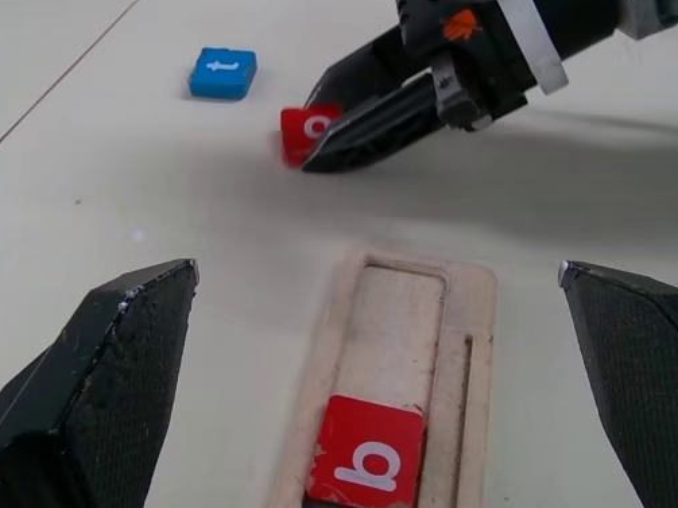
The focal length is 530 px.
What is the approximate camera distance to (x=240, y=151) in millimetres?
252

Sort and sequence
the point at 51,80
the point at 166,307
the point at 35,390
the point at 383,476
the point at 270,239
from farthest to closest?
the point at 51,80 → the point at 270,239 → the point at 383,476 → the point at 166,307 → the point at 35,390

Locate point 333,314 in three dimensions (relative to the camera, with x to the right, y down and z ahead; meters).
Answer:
(-0.002, 0.022, 0.197)

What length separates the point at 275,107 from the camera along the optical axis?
10.72 inches

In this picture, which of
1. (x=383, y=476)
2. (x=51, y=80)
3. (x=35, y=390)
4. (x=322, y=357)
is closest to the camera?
(x=35, y=390)

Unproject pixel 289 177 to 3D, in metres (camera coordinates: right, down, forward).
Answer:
(-0.023, -0.035, 0.241)

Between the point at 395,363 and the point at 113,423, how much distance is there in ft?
0.421

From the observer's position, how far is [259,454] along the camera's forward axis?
16.9 cm

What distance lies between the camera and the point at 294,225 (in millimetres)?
224

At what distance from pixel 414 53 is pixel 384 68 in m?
0.029

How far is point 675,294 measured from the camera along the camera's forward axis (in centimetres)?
7.5

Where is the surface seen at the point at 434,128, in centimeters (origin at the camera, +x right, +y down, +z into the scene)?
(4.0, -5.3, 22.2)

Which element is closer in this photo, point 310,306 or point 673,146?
point 310,306

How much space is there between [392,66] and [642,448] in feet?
0.636

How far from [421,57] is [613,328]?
6.87 inches

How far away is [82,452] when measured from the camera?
61 mm

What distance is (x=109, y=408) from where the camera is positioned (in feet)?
0.219

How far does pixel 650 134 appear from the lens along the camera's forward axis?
255mm

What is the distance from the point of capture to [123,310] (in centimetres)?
7.2

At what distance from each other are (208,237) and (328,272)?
53 mm

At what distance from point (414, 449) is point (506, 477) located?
0.031m

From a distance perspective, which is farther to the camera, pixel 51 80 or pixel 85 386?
pixel 51 80

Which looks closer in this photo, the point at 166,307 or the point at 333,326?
the point at 166,307
